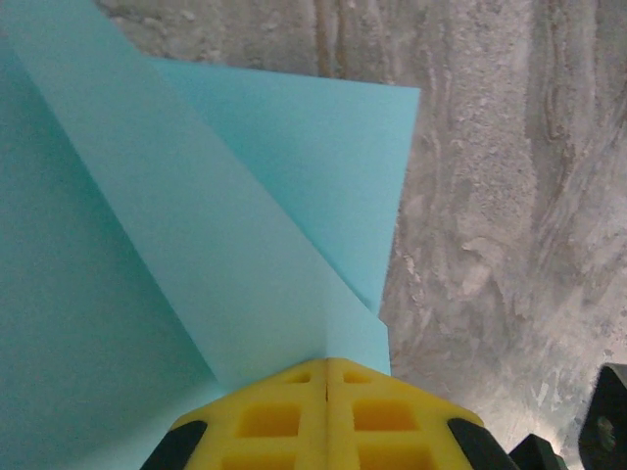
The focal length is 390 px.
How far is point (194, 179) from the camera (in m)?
0.058
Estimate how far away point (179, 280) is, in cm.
6.2
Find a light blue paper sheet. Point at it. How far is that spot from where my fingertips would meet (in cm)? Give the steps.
Where the fingertips would meet: pixel (323, 380), depth ~ 9.3 cm
Light blue paper sheet: pixel (262, 305), depth ~ 7.2 cm
Forward = object depth - fingertip depth = 7.2 - 9.3 = -2.1 cm
Right of the fingertips ~ -1.2 cm
Down from the fingertips ~ -2.2 cm
Straight-line distance = sqrt(forward**2 + right**2 + down**2) = sqrt((-2.1)**2 + (-1.2)**2 + (-2.2)**2) = 3.3 cm
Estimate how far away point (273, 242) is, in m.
0.069
